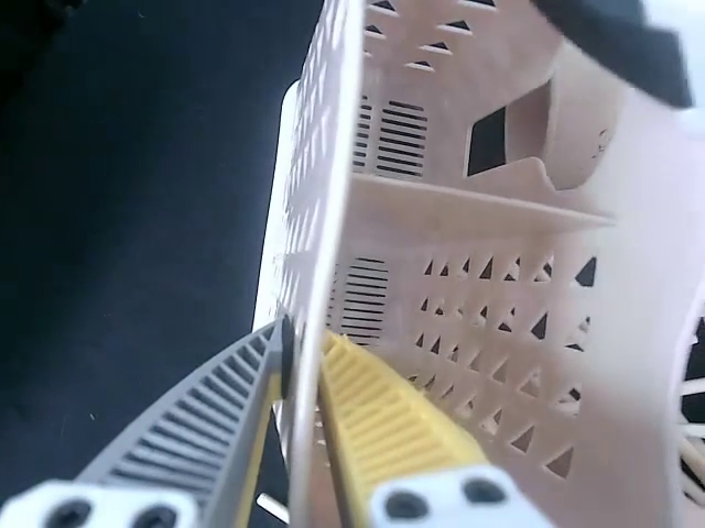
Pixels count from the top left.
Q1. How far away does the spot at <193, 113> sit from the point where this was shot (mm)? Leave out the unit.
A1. 316

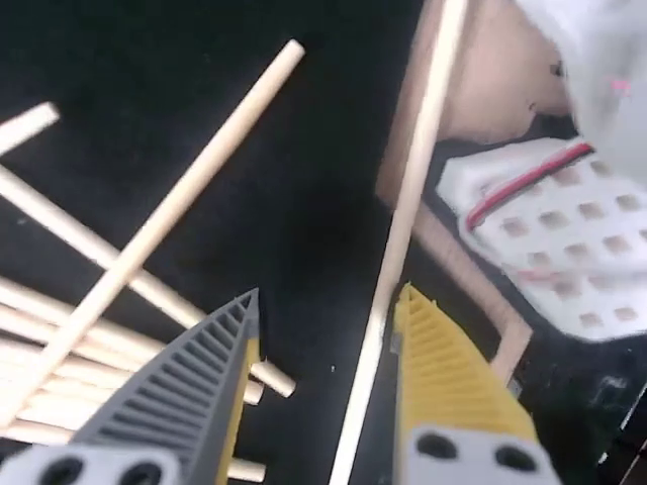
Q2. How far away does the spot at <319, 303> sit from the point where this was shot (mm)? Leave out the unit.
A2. 139

